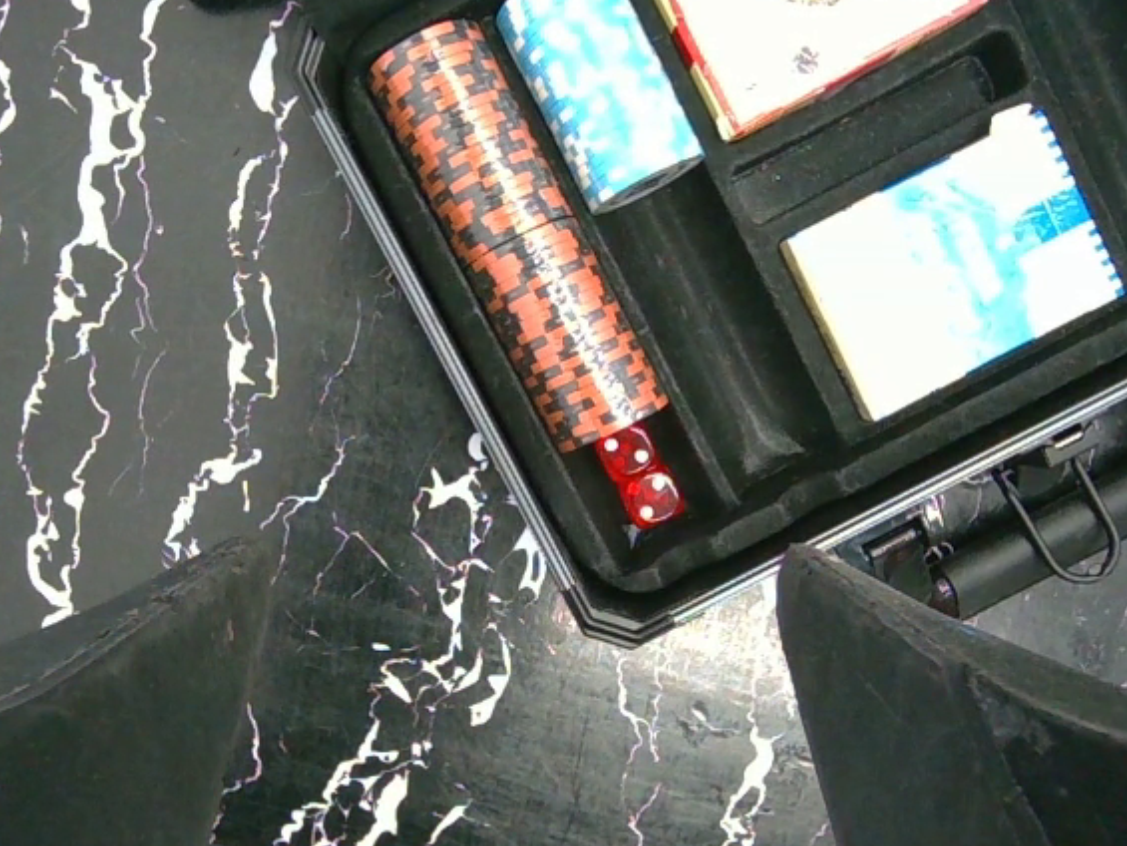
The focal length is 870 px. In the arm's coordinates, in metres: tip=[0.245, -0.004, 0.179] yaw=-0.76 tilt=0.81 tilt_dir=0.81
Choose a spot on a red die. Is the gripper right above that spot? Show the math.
Red die: at (627, 447)
Where the gripper would land: (523, 491)
Error right in the picture: about 0.034 m
Error up in the picture: about 0.012 m
Picture right, in the arm's axes = (cos(yaw), sin(yaw)) = (cos(-0.76), sin(-0.76)) = (0.725, -0.689)
Picture up, in the arm's axes = (-sin(yaw), cos(yaw)) = (0.689, 0.725)
Move = error right * picture right + error up * picture up = 0.034 * (0.725, -0.689) + 0.012 * (0.689, 0.725) = (0.033, -0.015) m
Goal = tip + move = (0.245, -0.004) + (0.033, -0.015) = (0.278, -0.019) m
Distance to move = sqrt(0.033^2 + (-0.015)^2) = 0.036 m
Lined up (within 0.02 m)? 0.036 >= 0.02, so no
